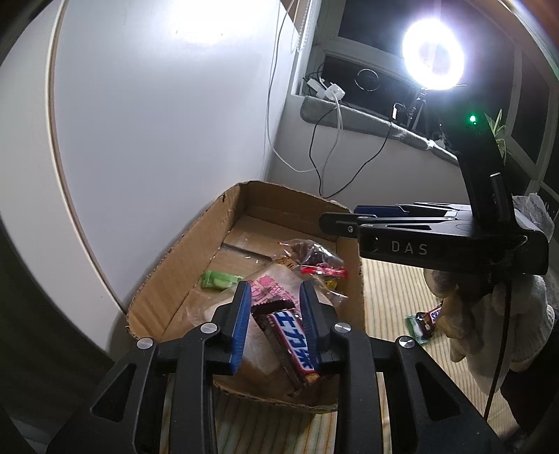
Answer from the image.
If I drew a straight line from the open cardboard box seen at (182, 251) to the dark wrapper seen at (425, 320), how long would it be? Use a full sentence.
Answer:
In the real scene, the open cardboard box seen at (182, 251) and the dark wrapper seen at (425, 320) are separated by 30.6 cm, point to point.
Tell me the distance from the camera to the dark wrapper seen at (425, 320). Use a full sentence.
Answer:
The camera sees the dark wrapper seen at (425, 320) at a depth of 21.7 cm.
How far do you reckon the blue-and-white chocolate bar seen at (292, 341) is from the pink-printed bread pack seen at (271, 285)? Use a full sentence.
Answer:
The direct distance between the blue-and-white chocolate bar seen at (292, 341) and the pink-printed bread pack seen at (271, 285) works out to 6.4 cm.
hey which is further back, the open cardboard box seen at (182, 251) or the green snack packet seen at (218, 279)
Use a full sentence.
Answer:
Comparing the green snack packet seen at (218, 279) and the open cardboard box seen at (182, 251), the more distant object is the green snack packet.
Give me the difference in range between the pink-printed bread pack seen at (271, 285) and pixel (408, 346), the first being farther. Use a full sentence.
Answer:
The depth of the pink-printed bread pack seen at (271, 285) exceeds that of pixel (408, 346) by 13.1 cm.
From this vantage point, how far off is the blue-and-white chocolate bar seen at (292, 341)? Use a full sentence.
Answer:
The blue-and-white chocolate bar seen at (292, 341) appears at a camera distance of 13.6 cm.
distance from camera to pixel (327, 217)? Use a full sentence.
Answer:
Pixel (327, 217) lies at roughly 17.3 cm from the camera.
How far is the green snack packet seen at (218, 279) from pixel (187, 342)? Use a full sentence.
Answer:
The direct distance between the green snack packet seen at (218, 279) and pixel (187, 342) works out to 16.5 cm.
